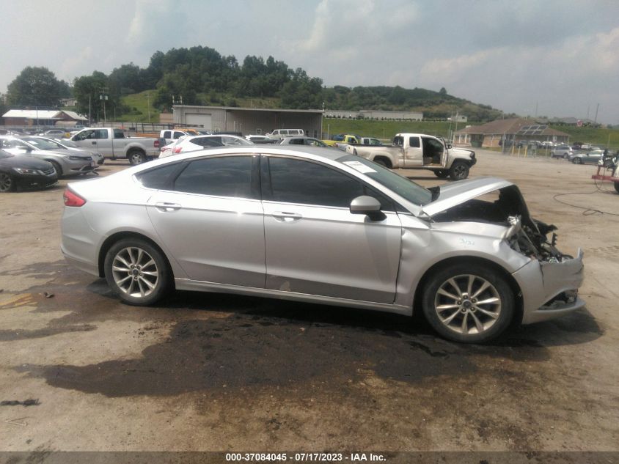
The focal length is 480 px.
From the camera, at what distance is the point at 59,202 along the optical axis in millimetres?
11768

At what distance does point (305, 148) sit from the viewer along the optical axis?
4.85 m

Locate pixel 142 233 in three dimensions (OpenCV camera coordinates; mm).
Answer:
(-1638, 14, 4667)

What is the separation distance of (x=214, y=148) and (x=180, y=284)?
1.43 metres

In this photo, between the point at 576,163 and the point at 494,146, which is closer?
the point at 576,163

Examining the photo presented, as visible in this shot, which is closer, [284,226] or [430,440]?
[430,440]

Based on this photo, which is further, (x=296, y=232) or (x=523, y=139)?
(x=523, y=139)

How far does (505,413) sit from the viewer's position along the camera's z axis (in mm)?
3146

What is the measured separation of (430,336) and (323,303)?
1.00m

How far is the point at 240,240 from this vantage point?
4417 mm

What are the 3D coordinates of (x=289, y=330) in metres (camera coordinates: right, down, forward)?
(-0.18, 0.90, 4.34)

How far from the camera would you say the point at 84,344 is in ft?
13.3

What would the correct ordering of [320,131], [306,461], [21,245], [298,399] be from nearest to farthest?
[306,461]
[298,399]
[21,245]
[320,131]

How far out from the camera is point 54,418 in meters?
3.04

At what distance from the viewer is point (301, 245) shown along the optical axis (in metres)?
4.24

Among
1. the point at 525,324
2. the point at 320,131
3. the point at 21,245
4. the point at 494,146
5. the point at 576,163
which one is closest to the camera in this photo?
the point at 525,324

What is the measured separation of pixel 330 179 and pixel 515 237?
1693 mm

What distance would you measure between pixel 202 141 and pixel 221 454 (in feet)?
62.3

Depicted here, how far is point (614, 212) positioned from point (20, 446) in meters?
13.0

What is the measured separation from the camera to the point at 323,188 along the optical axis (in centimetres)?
434

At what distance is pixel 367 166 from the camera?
15.8ft

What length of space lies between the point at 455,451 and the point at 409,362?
3.47 ft

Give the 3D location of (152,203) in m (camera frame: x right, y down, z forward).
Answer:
(-1.55, -0.28, 4.69)
